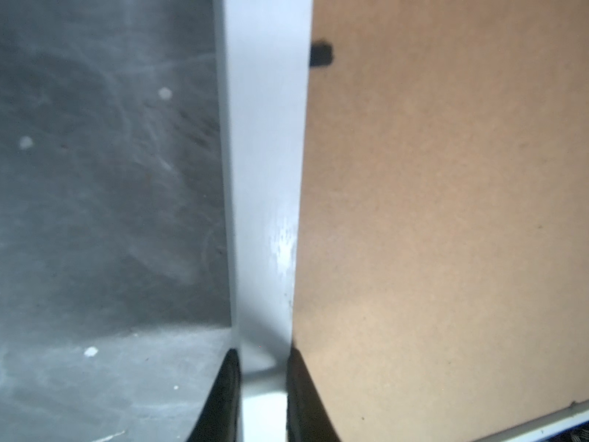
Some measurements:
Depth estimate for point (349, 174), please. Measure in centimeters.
Maybe 8.1 centimeters.
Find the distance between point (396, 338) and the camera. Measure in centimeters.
11.7 centimeters or so.
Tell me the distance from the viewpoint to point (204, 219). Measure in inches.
Estimated at 3.0 inches.
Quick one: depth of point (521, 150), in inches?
3.8 inches.
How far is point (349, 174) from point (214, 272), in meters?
My estimate is 0.056 meters.
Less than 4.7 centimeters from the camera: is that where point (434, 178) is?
no
